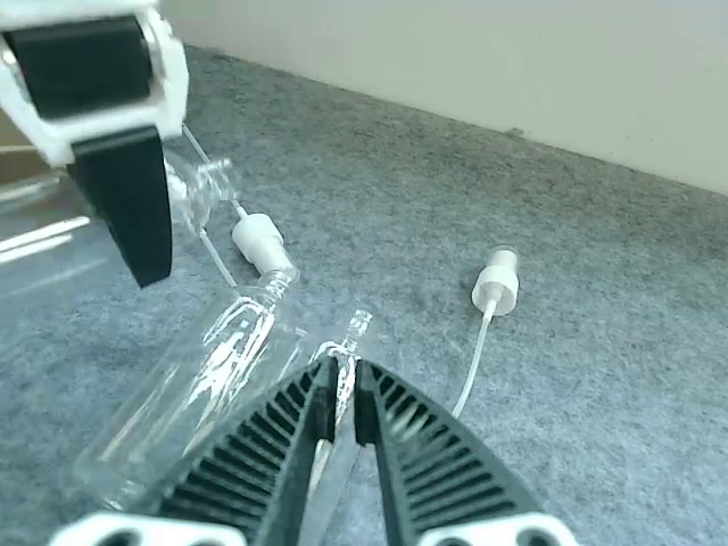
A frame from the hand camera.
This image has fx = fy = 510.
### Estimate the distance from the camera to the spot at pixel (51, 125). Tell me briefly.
About 5.3 inches.

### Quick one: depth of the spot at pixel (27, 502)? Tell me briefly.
7.0 inches.

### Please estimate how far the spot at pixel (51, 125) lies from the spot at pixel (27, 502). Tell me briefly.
Just about 5.1 inches.

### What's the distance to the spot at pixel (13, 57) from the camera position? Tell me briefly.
Depth: 4.8 inches.

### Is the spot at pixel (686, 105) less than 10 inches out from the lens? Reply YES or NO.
NO.

